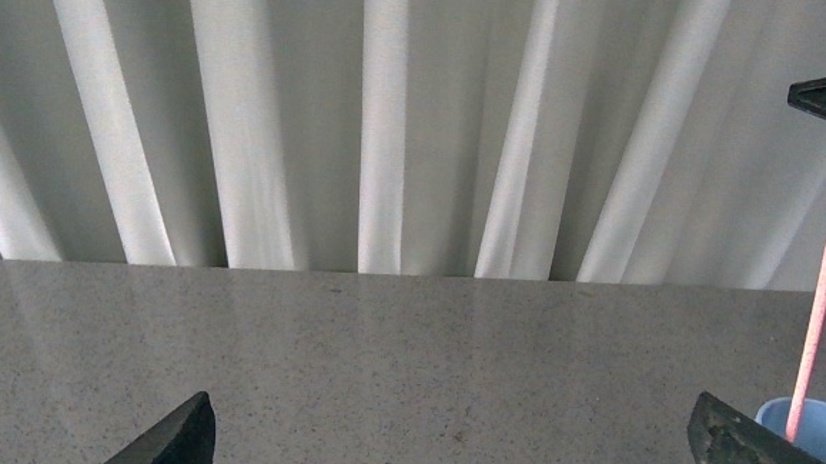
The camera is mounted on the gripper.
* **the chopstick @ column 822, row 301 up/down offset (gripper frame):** Down by 77 mm
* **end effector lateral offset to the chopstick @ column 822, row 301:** Right by 209 mm
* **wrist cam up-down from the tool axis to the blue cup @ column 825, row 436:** Down by 179 mm
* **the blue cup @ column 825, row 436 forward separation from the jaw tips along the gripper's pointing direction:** 179 mm
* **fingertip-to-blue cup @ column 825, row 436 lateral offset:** Right by 257 mm
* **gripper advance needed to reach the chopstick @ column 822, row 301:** 168 mm
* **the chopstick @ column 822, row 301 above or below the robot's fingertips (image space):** Above
